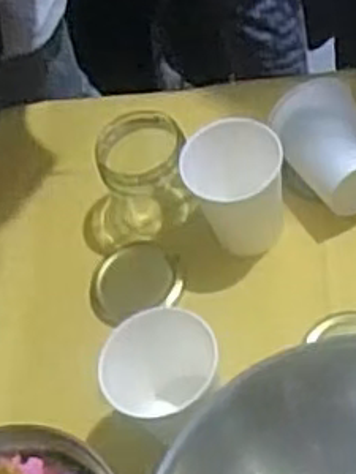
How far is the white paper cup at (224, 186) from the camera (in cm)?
67.6
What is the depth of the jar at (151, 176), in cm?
69.2
